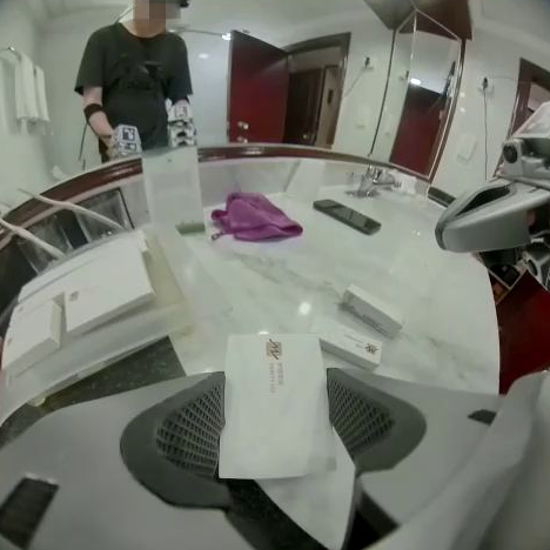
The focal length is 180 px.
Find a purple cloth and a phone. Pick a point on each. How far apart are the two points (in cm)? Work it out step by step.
Purple cloth: pixel (250, 218), depth ≈ 29.5 cm
Phone: pixel (337, 210), depth ≈ 40.6 cm
Offset across the image ≈ 20.9 cm
Depth offset = 40.6 - 29.5 = 11.1 cm
Total distance = √(offset across the image² + depth offset²) = √(20.9² + 11.1²) = 23.7 cm
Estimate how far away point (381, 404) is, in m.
0.061
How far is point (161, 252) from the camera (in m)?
0.190
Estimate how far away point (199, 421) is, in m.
0.073
